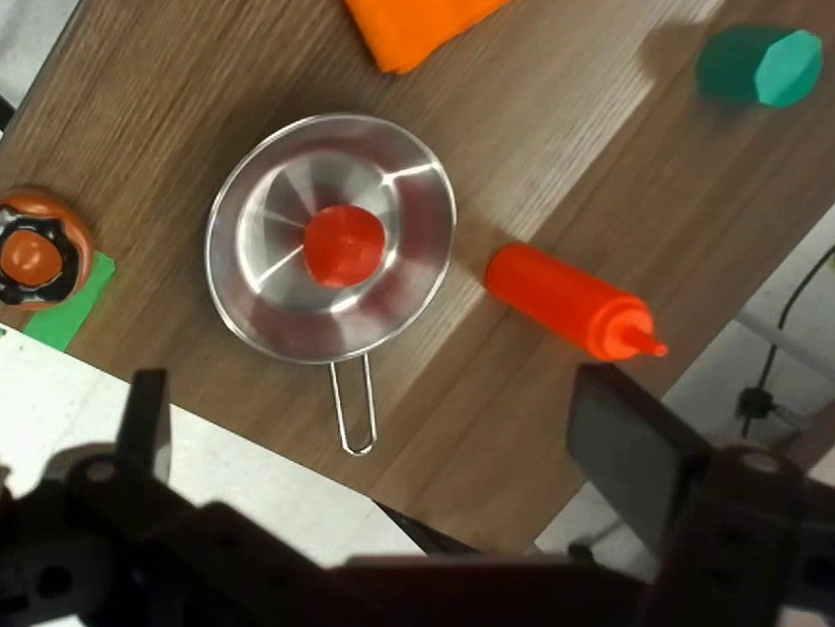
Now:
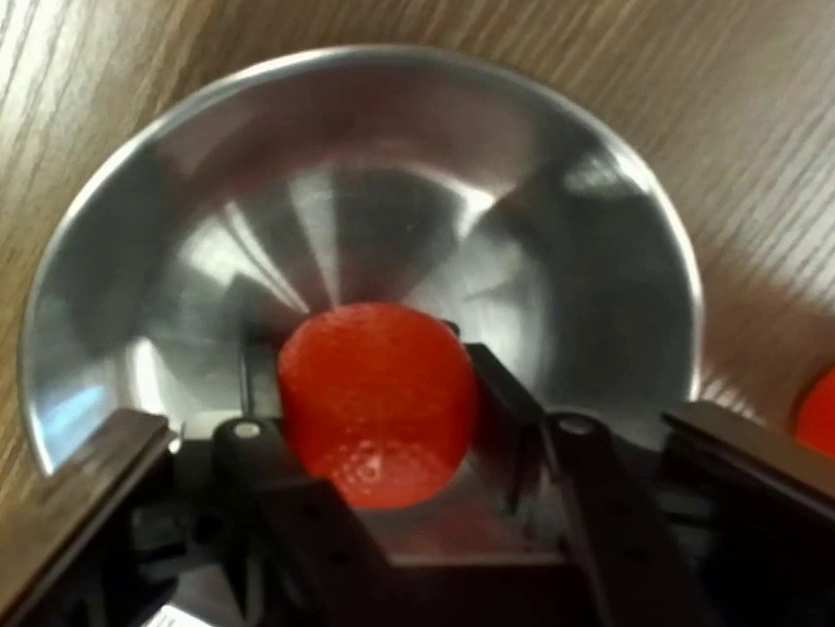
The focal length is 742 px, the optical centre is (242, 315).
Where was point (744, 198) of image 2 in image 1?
[473, 180]
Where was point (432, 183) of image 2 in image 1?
[366, 163]
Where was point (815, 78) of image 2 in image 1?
[498, 137]
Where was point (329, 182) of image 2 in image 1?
[329, 159]
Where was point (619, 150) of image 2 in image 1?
[433, 157]
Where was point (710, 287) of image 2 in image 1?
[460, 215]
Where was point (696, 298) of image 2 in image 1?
[455, 214]
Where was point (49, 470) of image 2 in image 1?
[209, 270]
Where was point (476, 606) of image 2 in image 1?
on the gripper
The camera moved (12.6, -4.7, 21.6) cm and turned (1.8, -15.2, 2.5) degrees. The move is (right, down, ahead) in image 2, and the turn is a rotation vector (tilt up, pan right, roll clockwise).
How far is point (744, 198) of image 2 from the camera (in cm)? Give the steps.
In image 1: (473, 180)
Lens distortion: small
Without the rotation = (473, 180) rotated by (-1.8, 15.2, -2.5) degrees = (705, 172)
Shift in x = 705 - 744 = -39 px
Pixels from centre = 705 - 242 = 463 px
Depth = (focal length * move right - pixels from centre * move ahead) / shift = (742 * 12.6 - 463 * 21.6) / (-39) = (9349.2 - 10000.8) / (-39) = -651.6 / (-39) = 16.7 cm
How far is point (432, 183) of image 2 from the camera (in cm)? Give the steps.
In image 1: (366, 163)
Lens distortion: small
Without the rotation = (366, 163) rotated by (-1.8, 15.2, -2.5) degrees = (574, 165)
Shift in x = 574 - 432 = 142 px
Pixels from centre = 574 - 242 = 332 px
Depth = (focal length * move right - pixels from centre * move ahead) / shift = (742 * 12.6 - 332 * 21.6) / 142 = (9349.2 - 7171.2) / 142 = 2178 / 142 = 15.3 cm
